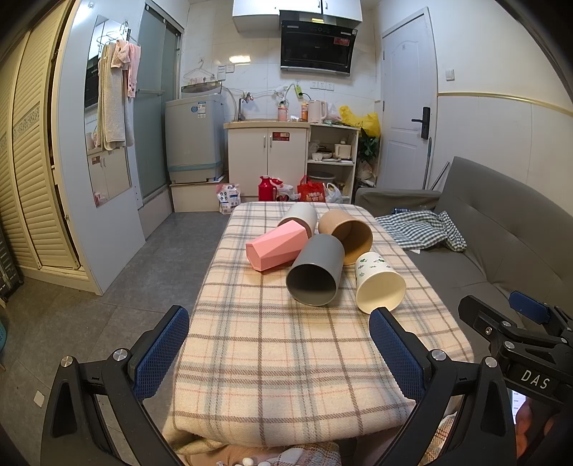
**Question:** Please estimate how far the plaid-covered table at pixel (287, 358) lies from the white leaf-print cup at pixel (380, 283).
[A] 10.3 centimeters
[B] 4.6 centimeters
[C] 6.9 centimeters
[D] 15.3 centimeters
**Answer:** D

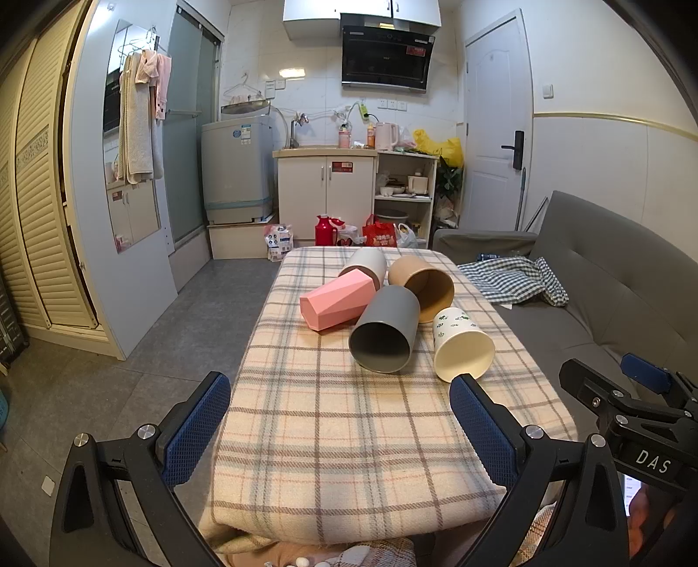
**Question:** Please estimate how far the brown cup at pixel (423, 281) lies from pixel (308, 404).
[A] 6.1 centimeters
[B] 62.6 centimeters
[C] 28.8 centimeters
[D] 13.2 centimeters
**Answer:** C

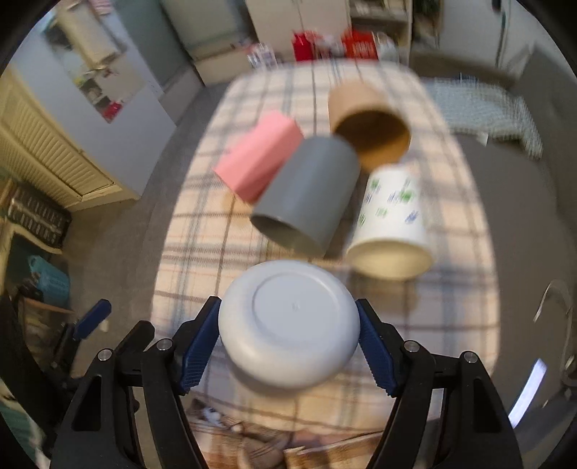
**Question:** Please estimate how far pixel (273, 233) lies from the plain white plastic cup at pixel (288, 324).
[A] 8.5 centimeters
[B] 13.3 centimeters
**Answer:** B

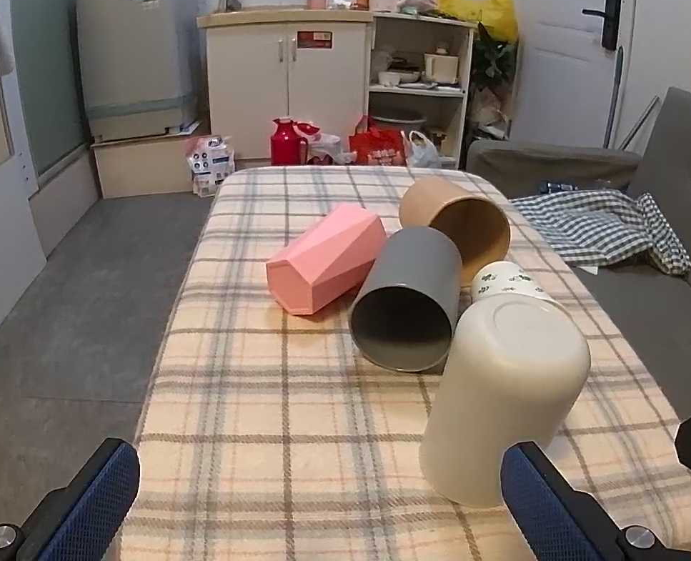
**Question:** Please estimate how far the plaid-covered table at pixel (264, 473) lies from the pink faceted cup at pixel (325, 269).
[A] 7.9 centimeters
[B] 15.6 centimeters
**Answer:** B

